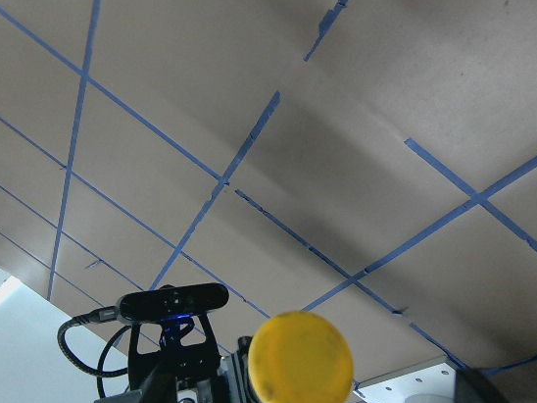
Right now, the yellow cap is 10 millimeters from the gripper tips.
